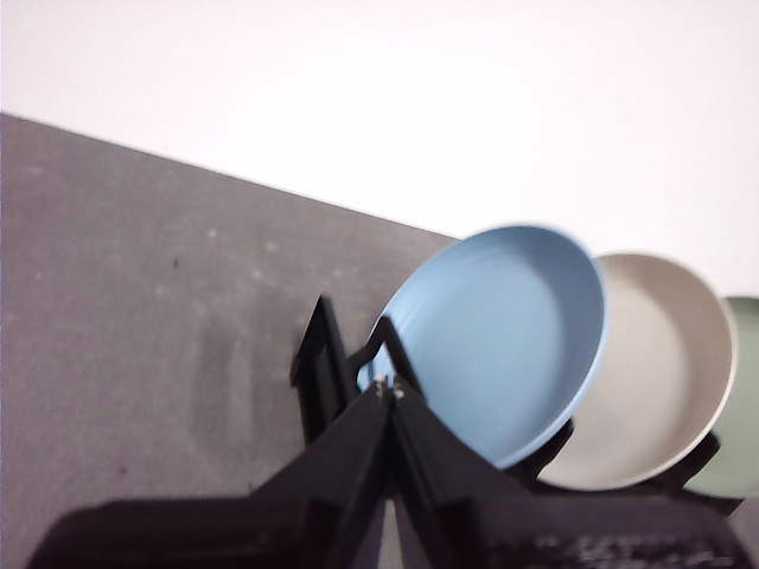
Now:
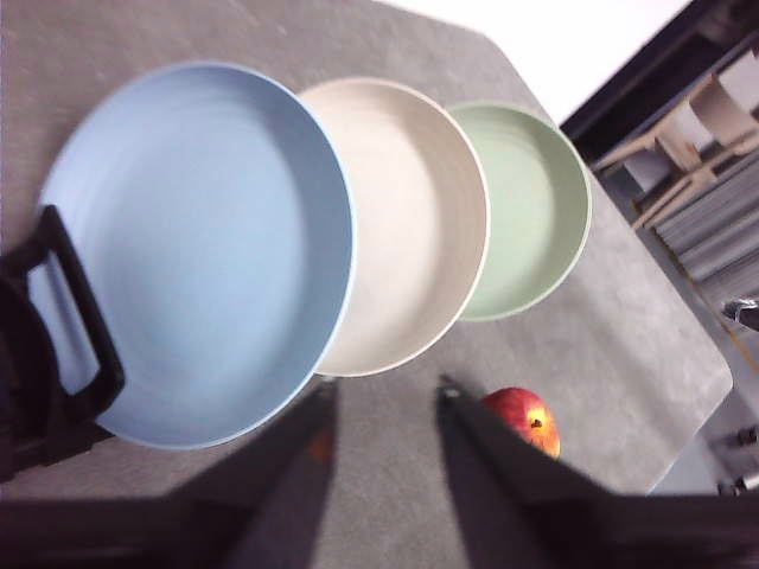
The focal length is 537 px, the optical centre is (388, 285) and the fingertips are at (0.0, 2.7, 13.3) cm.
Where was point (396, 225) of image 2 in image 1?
[643, 366]
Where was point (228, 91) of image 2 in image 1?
[511, 246]
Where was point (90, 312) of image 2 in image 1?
[408, 367]
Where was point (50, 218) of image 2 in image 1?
[384, 321]
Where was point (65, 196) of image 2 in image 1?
[396, 313]
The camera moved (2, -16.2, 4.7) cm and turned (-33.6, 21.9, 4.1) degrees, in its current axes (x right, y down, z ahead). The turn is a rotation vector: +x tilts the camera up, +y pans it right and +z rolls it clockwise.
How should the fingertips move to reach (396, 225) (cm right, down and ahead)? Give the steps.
Match in image 1: (643, 366)
Lens distortion: small
Corrected for the turn = (643, 366) rotated by (33.6, -21.9, -4.1) degrees = (421, 27)
Disparity in y = 27 - 225 = -198 px
Pixels from centre = 27 - 285 = -258 px
Depth = (focal length * move down - pixels from centre * move ahead) / disparity = (537 * (-16.2) - (-258) * 4.7) / (-198) = (-8699.4 - (-1212.6)) / (-198) = -7486.8 / (-198) = 37.8 cm
Right of the camera = (x - centre x) * depth / focal length = (396 - 388) * 37.8 / 537 = 0.6 cm
Down from the camera = (y - centre y) * depth / focal length = (225 - 285) * 37.8 / 537 = -4.2 cm
Offset = (right, down, depth) - fingertips = (0.6, -4.2, 37.8) - (0.0, 2.7, 13.3) = (0.6, -6.9, 24.5) cm
Between the fingers? no
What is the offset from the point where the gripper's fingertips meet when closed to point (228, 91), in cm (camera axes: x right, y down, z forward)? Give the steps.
Match in image 1: (511, 246)
Lens distortion: small
Corrected for the turn = (511, 246) rotated by (33.6, -21.9, -4.1) degrees = (283, -135)
Disparity in y = -135 - 91 = -226 px
Pixels from centre = -135 - 285 = -420 px
Depth = (focal length * move down - pixels from centre * move ahead) / disparity = (537 * (-16.2) - (-420) * 4.7) / (-226) = (-8699.4 - (-1974)) / (-226) = -6725.4 / (-226) = 29.8 cm
Right of the camera = (x - centre x) * depth / focal length = (228 - 388) * 29.8 / 537 = -8.9 cm
Down from the camera = (y - centre y) * depth / focal length = (91 - 285) * 29.8 / 537 = -10.8 cm
Offset = (right, down, depth) - fingertips = (-8.9, -10.8, 29.8) - (0.0, 2.7, 13.3) = (-8.9, -13.5, 16.5) cm
Between the fingers? no
